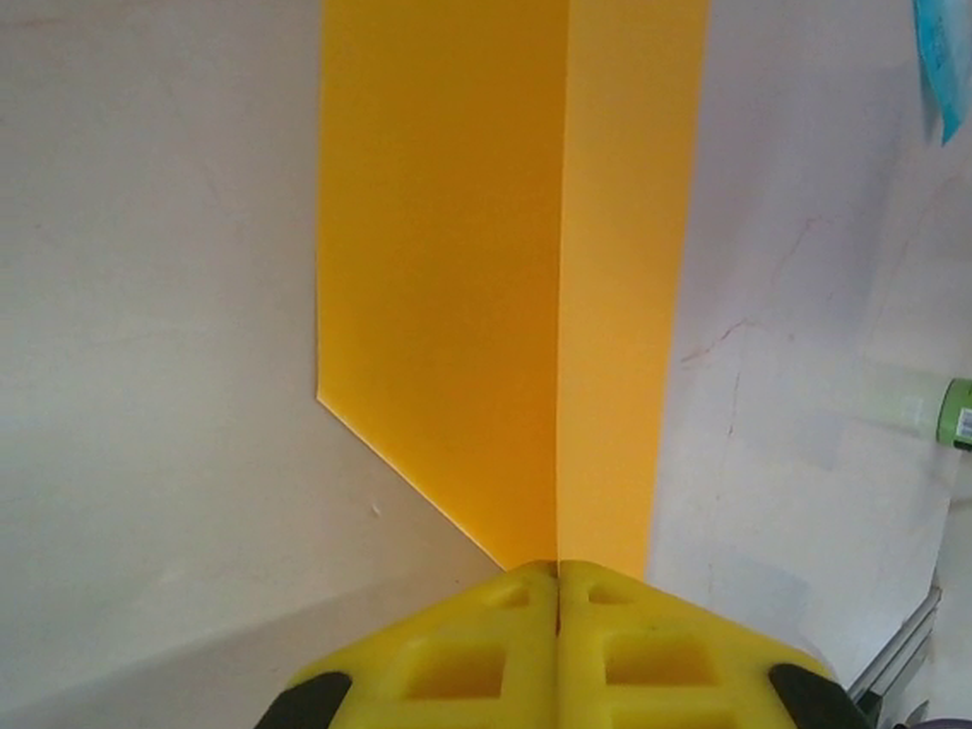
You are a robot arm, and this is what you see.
How far in front of the tool tip does the light-blue packet sit along the tool axis, ignoring sideways offset, in millimeters? Answer in JSON. -> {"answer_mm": 257}
Along the gripper frame's vertical axis, how far is the light-blue packet from where the gripper points, in millimeters? Answer in JSON. Positive means down. -> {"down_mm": -73}
By how much, and which way, is the light-blue packet off to the side of the gripper, in millimeters? Answer in JSON. Use signs: + is left. -> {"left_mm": -181}
